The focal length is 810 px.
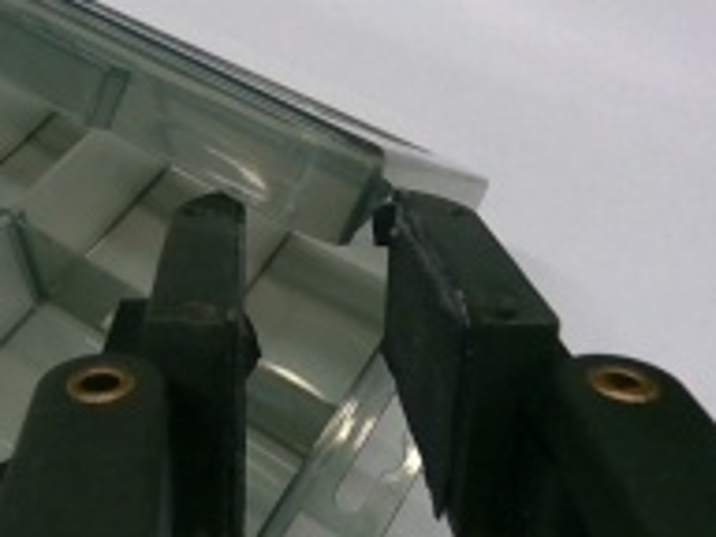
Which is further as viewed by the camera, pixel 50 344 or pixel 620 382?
pixel 50 344

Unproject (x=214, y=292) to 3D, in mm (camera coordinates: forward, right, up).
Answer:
(76, -14, -2)

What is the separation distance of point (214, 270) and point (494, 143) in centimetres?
22.1

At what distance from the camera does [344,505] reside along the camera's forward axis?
0.569 ft

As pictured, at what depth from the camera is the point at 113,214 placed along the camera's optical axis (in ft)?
0.797

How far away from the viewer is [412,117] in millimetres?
289

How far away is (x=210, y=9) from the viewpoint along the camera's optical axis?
1.024 feet

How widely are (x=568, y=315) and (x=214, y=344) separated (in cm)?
19.1

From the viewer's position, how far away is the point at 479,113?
0.294 metres

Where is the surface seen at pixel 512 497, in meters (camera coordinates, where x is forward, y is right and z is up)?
(0.080, 0.014, -0.021)

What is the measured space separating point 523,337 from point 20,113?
8.87 inches

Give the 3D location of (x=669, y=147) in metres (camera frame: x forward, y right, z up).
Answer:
(0.295, 0.107, 0.043)

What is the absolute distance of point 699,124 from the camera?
0.992ft

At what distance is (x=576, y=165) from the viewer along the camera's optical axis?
0.285 m

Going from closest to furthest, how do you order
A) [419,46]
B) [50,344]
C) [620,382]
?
[620,382] → [50,344] → [419,46]

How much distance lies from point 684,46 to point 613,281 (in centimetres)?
12.0

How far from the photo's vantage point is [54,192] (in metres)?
0.207

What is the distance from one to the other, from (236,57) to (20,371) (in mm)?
144

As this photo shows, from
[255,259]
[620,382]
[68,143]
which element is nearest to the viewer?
[620,382]

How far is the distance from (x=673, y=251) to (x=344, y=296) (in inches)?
4.18

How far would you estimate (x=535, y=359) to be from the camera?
0.076 metres

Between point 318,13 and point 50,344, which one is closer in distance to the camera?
point 50,344

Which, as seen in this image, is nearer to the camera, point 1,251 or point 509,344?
point 509,344
